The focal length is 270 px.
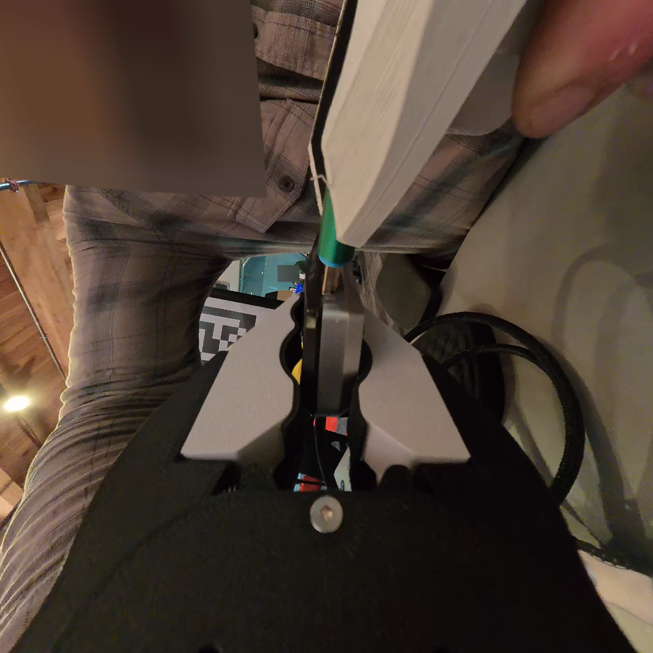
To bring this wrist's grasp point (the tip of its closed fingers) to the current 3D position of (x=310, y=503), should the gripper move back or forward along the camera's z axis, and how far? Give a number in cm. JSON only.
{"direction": "back", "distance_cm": 10.1}

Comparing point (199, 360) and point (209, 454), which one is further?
point (199, 360)

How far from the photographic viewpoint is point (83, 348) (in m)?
0.242

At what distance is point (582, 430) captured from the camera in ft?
0.484

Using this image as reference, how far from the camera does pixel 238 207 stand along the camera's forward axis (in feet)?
0.835

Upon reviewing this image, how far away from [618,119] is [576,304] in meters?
0.117

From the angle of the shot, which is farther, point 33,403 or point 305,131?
point 33,403

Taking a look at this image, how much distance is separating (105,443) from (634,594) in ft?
1.030

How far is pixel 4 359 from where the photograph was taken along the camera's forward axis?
2.493 m

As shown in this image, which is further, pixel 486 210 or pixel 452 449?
pixel 486 210

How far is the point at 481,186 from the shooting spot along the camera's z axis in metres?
0.266

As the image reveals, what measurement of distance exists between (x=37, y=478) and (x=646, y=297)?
0.391 meters

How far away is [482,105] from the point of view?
0.254 feet

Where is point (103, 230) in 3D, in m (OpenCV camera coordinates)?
(-0.203, -0.087, 0.249)

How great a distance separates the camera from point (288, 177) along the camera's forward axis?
0.242 metres

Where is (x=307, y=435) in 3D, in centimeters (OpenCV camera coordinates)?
(-9.1, 53.1, 134.0)

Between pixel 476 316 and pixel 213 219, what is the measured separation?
25.8 cm

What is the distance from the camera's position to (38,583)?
148 millimetres

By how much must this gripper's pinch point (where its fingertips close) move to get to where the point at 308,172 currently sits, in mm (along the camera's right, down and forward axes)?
(-16, -121, 90)

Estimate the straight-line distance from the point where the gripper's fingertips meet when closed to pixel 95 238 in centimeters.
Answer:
24.1

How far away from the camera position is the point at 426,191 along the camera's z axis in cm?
26.4

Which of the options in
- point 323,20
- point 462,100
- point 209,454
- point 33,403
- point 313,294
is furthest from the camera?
point 33,403

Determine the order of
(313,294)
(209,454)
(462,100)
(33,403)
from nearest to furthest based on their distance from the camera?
(462,100) → (209,454) → (313,294) → (33,403)

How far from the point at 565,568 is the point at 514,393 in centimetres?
18.5

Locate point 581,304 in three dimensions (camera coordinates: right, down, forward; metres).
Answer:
(0.157, -0.013, 0.169)

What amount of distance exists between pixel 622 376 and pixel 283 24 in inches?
12.37

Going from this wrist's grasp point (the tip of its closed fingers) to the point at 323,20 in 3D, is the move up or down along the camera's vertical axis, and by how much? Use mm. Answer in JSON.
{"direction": "up", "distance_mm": 209}
